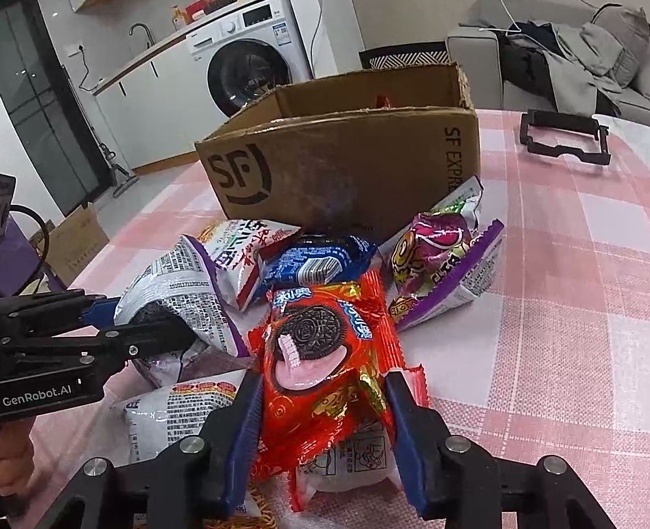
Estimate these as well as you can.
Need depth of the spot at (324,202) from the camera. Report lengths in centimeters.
I'd say 23.1 centimeters.
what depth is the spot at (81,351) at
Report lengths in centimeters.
Approximately 12.1 centimeters.
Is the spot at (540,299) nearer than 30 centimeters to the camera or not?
Yes
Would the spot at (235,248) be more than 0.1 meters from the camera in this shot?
Yes
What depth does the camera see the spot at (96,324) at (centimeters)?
Roughly 17.3 centimeters.
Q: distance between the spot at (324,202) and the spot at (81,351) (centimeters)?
Straight line: 17.6 centimeters.
